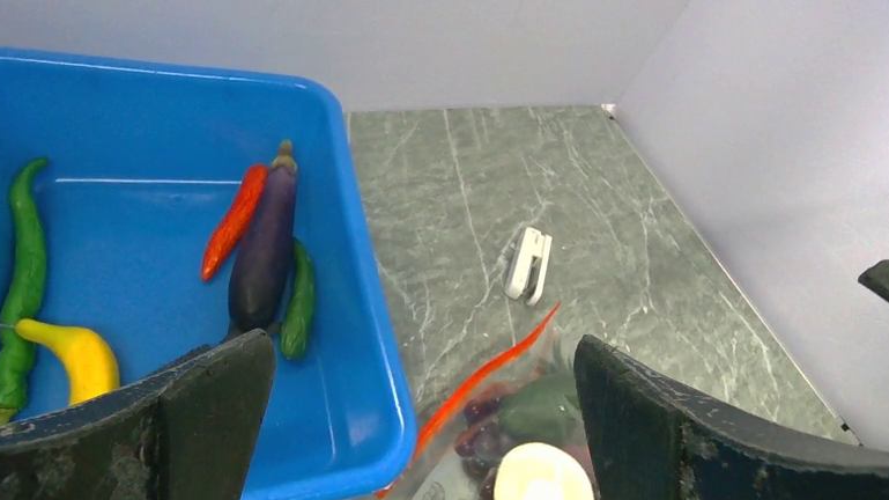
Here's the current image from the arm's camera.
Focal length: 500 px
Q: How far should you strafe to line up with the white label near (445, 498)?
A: Right: 0.008 metres
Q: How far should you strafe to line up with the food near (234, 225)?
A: Left: 0.202 metres
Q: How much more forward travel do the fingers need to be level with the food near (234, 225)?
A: 0.268 metres
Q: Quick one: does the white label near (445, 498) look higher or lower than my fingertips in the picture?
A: Lower
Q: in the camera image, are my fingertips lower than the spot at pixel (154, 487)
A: No
